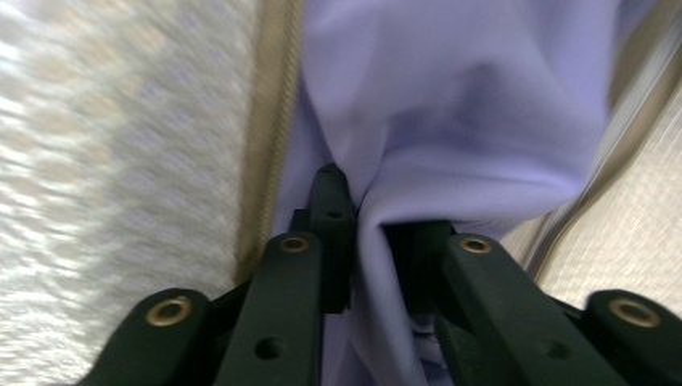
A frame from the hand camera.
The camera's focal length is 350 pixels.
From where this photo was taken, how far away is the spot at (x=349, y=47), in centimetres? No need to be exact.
about 9 cm

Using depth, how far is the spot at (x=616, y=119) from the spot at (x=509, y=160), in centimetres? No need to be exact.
about 4 cm

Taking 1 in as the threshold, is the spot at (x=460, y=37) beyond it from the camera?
yes

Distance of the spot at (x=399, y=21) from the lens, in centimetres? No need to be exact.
about 9 cm

